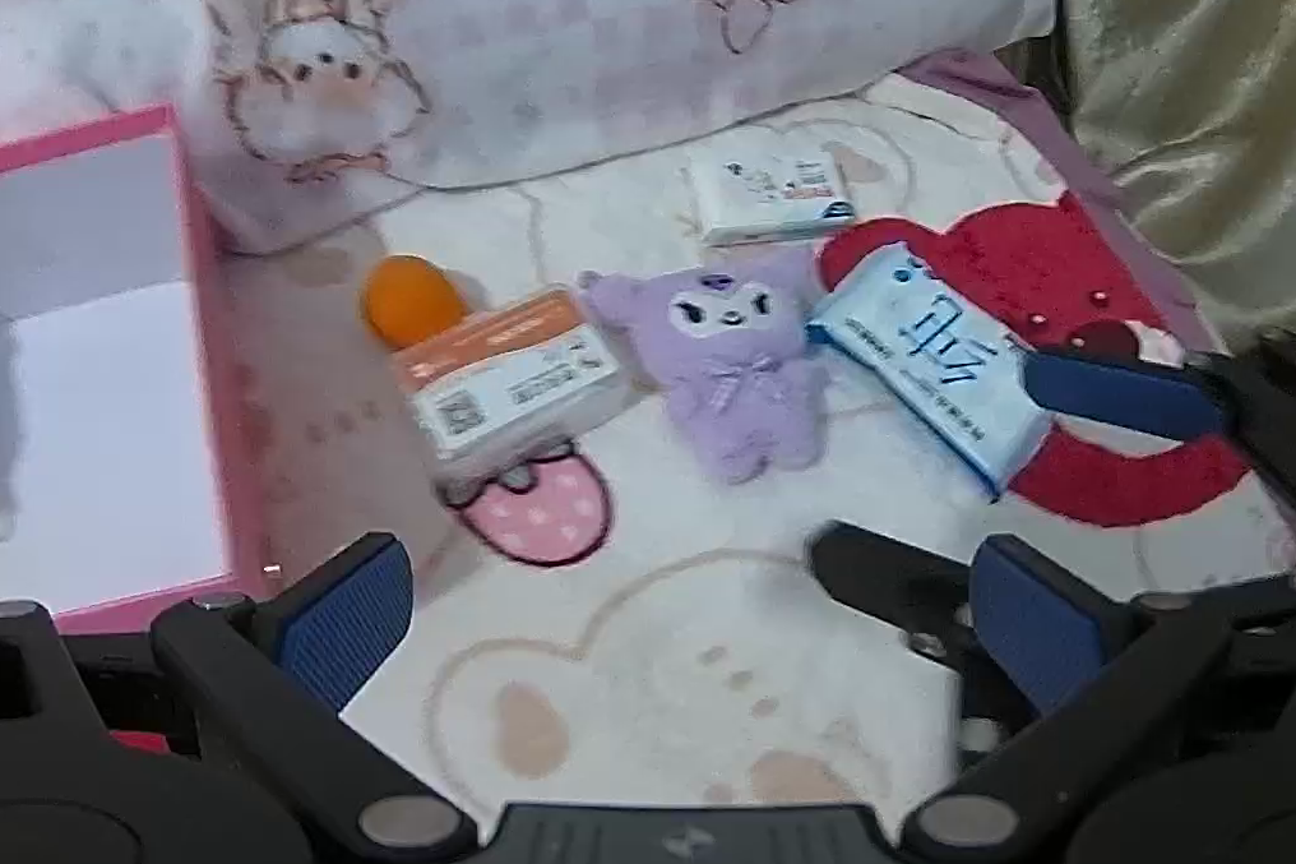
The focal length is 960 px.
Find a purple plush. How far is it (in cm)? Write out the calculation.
Pixel: (743, 366)
Opposite edges: (694, 269), (724, 484)
Apparent span = sqrt((724 - 694)**2 + (484 - 269)**2) = 217 px
Real span ~ 9.7 cm
Depth = focal length * real span / apparent span = 960 * 9.7 / 217 = 42.9 cm
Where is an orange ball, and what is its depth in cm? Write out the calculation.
Pixel: (413, 299)
Opposite edges: (373, 331), (444, 271)
Apparent span = sqrt((444 - 373)**2 + (331 - 271)**2) = 93 px
Real span ~ 4.0 cm
Depth = focal length * real span / apparent span = 960 * 4.0 / 93 = 41.3 cm
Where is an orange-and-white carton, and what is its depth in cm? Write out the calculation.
Pixel: (519, 392)
Opposite edges: (420, 430), (608, 339)
Apparent span = sqrt((608 - 420)**2 + (430 - 339)**2) = 209 px
Real span ~ 8.7 cm
Depth = focal length * real span / apparent span = 960 * 8.7 / 209 = 40.0 cm
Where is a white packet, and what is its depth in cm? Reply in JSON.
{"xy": [774, 194], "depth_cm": 48.1}
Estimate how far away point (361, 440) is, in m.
0.39
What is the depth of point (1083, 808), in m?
0.06
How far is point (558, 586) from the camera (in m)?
0.37
